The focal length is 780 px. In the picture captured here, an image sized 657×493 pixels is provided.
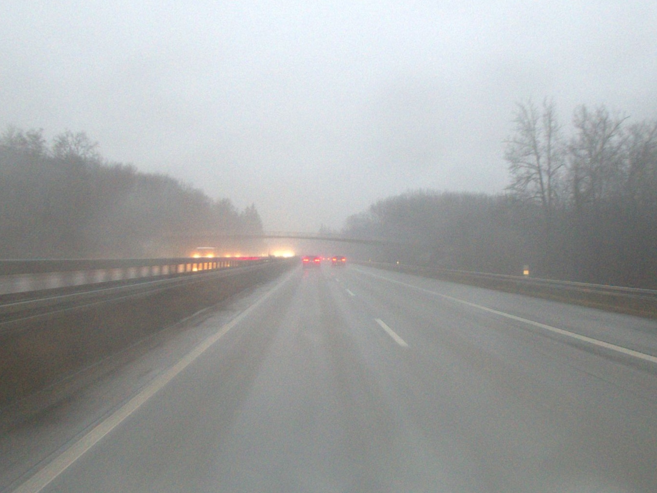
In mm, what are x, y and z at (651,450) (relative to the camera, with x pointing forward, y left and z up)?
(6196, -2572, -1553)

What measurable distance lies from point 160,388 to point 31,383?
1536mm

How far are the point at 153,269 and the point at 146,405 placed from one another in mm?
12114

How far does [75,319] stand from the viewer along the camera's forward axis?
34.4 ft

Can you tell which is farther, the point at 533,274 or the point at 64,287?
the point at 533,274

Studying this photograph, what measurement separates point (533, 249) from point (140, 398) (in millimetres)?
30757

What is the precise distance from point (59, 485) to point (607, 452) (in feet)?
13.6

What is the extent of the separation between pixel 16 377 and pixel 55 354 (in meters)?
0.69

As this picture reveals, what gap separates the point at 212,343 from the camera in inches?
548

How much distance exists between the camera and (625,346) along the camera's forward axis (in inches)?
552

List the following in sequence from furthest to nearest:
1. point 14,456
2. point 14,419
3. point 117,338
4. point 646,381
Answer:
point 117,338 → point 646,381 → point 14,419 → point 14,456

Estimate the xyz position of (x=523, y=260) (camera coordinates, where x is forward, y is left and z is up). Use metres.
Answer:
(36.77, -9.18, -0.62)

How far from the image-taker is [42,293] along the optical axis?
1198cm

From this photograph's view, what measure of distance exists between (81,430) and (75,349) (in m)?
3.16

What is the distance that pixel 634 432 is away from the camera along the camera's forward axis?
699 cm

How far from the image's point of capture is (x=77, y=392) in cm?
874

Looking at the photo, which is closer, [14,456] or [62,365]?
[14,456]

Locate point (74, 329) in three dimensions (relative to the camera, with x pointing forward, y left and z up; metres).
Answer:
(10.18, 3.29, -1.02)

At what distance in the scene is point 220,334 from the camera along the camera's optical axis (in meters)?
15.1

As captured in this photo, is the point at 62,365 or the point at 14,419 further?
the point at 62,365

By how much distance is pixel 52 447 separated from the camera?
6192 mm

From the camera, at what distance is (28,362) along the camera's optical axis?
8227mm

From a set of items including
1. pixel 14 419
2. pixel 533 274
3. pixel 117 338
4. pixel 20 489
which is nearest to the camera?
pixel 20 489
